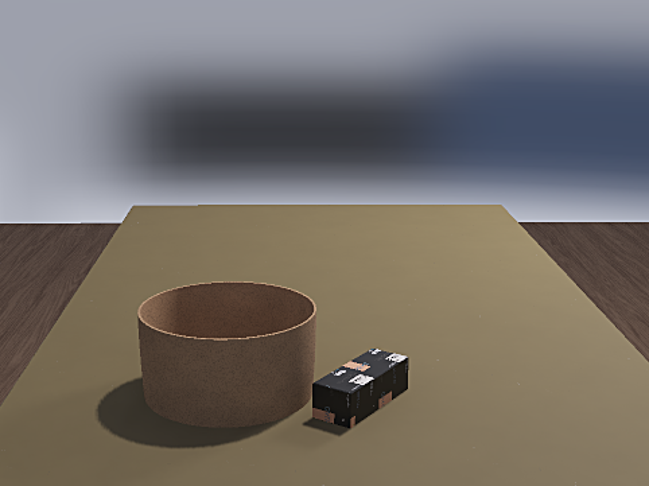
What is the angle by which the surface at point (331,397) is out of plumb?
0°
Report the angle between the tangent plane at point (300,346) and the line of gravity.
1°
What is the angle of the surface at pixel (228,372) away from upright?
2°
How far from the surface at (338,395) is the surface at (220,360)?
12.4 cm
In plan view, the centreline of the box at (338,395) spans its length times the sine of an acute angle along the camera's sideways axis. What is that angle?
33°
